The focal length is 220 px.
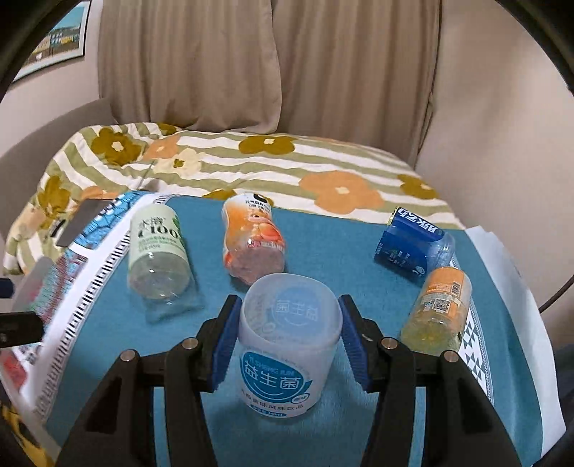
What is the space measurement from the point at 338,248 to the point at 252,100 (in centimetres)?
116.5

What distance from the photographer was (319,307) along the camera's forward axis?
4.11 inches

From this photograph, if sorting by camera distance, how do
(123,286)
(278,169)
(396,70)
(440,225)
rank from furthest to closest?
1. (396,70)
2. (278,169)
3. (440,225)
4. (123,286)

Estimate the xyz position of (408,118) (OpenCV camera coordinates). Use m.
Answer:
(0.765, -0.801, 1.074)

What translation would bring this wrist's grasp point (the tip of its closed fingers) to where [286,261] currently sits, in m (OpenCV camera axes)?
(-0.002, -0.018, 0.113)

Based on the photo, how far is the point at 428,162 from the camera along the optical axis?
104.0cm

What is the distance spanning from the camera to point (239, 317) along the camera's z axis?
0.336 feet

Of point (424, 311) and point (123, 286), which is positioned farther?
point (123, 286)

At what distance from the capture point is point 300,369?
0.087 m

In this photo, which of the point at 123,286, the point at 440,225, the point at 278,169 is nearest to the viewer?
the point at 123,286

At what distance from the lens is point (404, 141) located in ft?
3.881

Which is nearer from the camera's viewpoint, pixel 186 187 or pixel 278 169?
pixel 186 187

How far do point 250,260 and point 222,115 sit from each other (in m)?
1.293

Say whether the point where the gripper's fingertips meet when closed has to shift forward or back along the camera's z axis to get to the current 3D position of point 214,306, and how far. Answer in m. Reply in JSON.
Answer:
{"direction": "forward", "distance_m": 0.066}

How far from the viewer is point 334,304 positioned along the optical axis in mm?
108

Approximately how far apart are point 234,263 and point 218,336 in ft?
0.366

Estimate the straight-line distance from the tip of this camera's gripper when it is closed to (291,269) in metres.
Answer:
0.106

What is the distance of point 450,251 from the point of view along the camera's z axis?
192 millimetres

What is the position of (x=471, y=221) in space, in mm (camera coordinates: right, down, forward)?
(808, -105, 711)

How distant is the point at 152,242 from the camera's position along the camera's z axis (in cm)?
16.5

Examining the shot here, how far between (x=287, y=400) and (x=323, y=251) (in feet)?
0.604

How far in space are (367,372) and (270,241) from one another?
0.140m

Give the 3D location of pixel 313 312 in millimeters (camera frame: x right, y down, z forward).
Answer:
(12, 32, 101)

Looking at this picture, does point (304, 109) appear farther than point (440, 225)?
Yes

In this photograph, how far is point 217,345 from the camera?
75mm

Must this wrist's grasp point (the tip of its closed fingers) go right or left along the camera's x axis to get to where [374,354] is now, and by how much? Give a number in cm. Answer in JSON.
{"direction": "right", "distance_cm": 3.1}

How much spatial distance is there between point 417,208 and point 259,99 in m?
0.990
